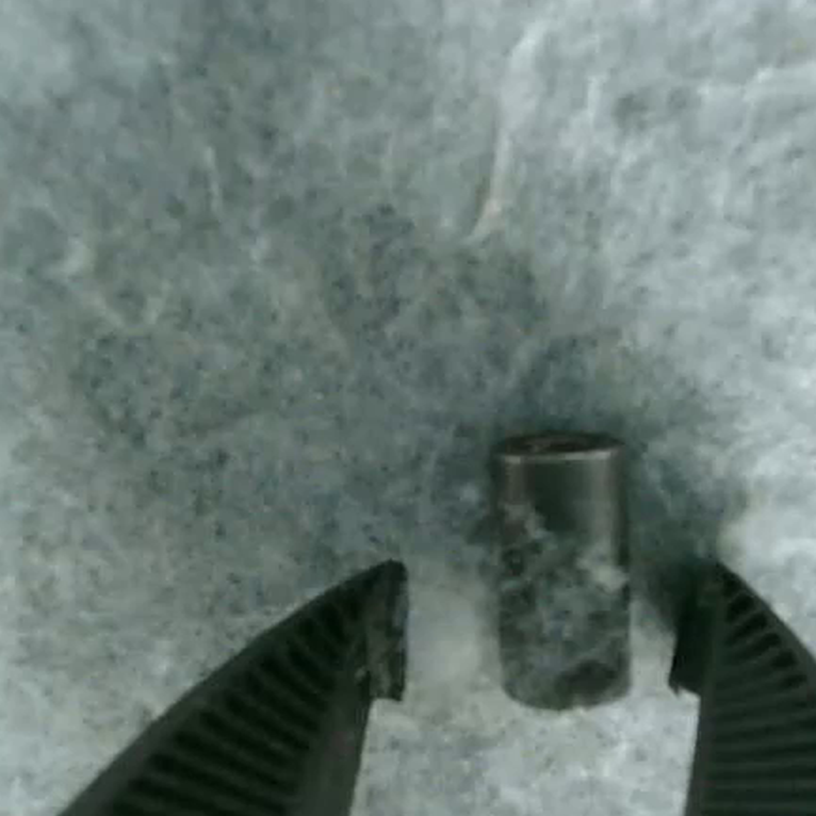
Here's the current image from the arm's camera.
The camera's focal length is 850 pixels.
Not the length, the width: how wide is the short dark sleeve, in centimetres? 1.7 centimeters
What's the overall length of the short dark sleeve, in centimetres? 3.7 centimeters
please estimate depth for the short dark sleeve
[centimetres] 11.0 centimeters
